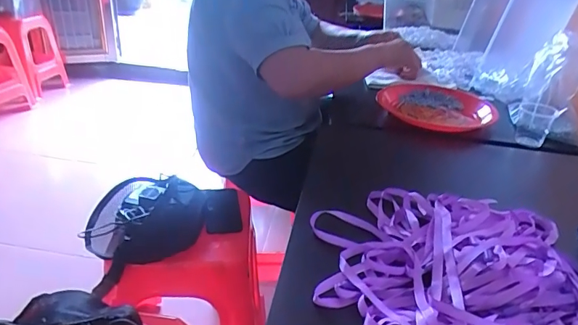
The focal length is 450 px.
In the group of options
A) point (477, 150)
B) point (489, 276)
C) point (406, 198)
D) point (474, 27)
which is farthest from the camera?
point (474, 27)

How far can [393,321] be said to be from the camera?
41.5cm

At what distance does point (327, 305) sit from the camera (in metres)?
0.455

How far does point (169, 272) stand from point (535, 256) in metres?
0.683

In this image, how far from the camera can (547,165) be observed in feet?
3.003

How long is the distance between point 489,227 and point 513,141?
42.9 cm

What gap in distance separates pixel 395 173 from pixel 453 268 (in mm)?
504

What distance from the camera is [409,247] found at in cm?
52.5

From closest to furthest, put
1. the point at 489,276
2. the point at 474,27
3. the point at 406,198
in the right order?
the point at 489,276
the point at 406,198
the point at 474,27

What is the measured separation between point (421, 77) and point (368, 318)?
86.7cm

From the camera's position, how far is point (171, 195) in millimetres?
1008

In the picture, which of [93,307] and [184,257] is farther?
[184,257]

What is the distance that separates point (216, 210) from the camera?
3.595 ft

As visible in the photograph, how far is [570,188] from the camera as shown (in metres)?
0.928

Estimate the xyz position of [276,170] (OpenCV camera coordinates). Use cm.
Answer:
(-3.3, 2.2, 118.9)

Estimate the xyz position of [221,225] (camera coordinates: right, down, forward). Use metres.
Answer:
(-0.161, 0.151, 1.090)

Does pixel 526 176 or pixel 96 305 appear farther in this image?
pixel 526 176

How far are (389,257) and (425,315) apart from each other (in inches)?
4.07

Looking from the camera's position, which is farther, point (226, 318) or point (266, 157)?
point (266, 157)

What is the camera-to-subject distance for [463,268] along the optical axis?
0.470m

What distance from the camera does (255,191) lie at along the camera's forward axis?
124.0cm

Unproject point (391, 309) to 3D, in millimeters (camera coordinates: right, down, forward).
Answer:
(99, 142, 440)

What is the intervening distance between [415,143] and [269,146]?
0.411 metres
